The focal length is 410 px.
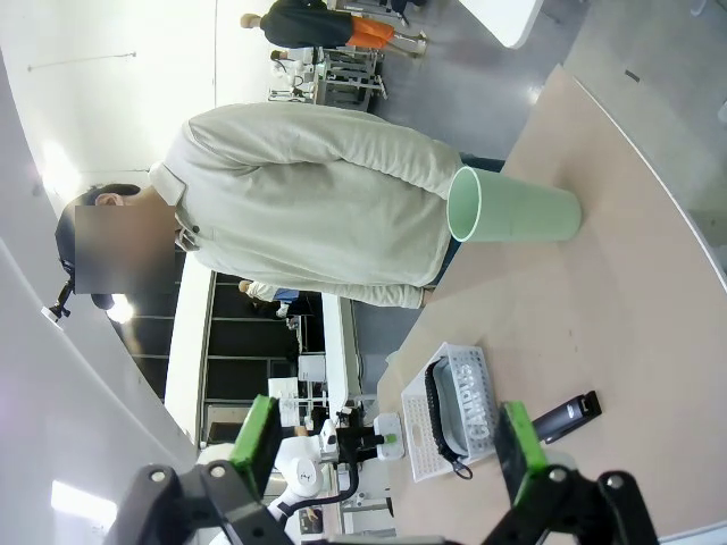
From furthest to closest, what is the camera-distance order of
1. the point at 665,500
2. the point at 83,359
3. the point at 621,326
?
1. the point at 83,359
2. the point at 621,326
3. the point at 665,500

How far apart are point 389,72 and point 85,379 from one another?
4.34 metres

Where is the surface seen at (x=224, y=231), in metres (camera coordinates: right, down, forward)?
(-0.297, -0.110, 0.829)

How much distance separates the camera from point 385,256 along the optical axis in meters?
0.88

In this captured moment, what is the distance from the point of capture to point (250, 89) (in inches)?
188.14

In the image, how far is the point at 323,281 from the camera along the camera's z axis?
38.25 inches

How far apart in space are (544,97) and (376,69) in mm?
4910

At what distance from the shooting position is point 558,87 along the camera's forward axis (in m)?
0.49

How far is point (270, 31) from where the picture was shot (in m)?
3.14

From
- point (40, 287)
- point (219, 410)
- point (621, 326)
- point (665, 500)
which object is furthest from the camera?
point (219, 410)

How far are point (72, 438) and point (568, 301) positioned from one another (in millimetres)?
2721

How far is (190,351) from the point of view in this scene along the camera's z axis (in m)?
5.56

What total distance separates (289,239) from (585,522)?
2.628 ft

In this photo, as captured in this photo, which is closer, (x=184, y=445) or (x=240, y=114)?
(x=240, y=114)

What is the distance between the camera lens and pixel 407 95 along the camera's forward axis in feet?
12.29

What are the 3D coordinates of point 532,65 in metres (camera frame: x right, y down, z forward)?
(0.884, -1.146, 1.820)

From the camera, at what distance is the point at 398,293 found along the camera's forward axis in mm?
1008

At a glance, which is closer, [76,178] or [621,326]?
[621,326]

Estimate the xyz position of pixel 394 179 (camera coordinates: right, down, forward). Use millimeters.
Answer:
(63, -215, 833)

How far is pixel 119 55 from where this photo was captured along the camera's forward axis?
382.2 cm

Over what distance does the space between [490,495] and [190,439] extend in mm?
5245

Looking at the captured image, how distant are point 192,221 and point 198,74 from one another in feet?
15.37

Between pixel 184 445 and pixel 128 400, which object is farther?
pixel 184 445
